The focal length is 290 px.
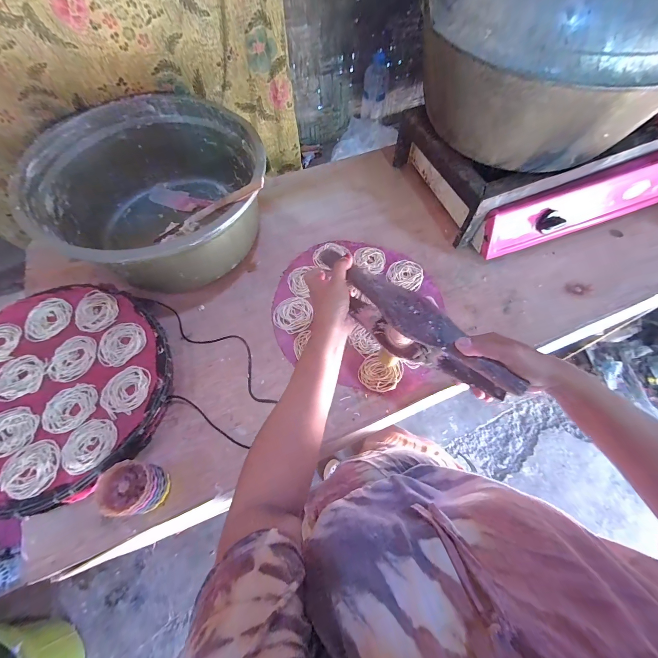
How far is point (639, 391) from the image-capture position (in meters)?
1.49

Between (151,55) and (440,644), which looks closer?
(440,644)

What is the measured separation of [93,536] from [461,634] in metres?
0.50

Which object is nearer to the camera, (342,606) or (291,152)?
(342,606)

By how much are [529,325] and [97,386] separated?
2.633 feet

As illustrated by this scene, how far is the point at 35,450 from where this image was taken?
1.416 feet

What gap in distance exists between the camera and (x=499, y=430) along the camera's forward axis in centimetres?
141.1

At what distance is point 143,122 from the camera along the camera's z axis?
25.13 inches

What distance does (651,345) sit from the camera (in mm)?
1473

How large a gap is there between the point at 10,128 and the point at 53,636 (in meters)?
1.52

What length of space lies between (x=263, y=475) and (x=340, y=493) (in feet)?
0.52

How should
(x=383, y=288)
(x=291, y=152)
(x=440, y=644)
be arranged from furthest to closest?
(x=291, y=152) > (x=383, y=288) > (x=440, y=644)

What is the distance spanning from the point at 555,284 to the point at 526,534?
1.876 feet

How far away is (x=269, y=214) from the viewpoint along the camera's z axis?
71.0 cm

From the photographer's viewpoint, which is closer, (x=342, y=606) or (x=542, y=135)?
(x=342, y=606)

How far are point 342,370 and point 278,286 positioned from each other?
22.4 centimetres

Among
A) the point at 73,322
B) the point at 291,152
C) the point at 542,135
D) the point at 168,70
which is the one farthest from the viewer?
the point at 291,152

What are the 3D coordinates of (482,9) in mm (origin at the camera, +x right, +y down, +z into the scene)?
(210, -438, 405)

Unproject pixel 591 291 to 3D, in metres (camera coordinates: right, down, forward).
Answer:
(0.558, -0.080, 0.627)

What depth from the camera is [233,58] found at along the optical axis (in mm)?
620

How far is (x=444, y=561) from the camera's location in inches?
9.22

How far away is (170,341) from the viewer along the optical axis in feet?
1.79

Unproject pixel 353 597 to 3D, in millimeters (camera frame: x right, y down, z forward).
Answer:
(18, 195, 214)
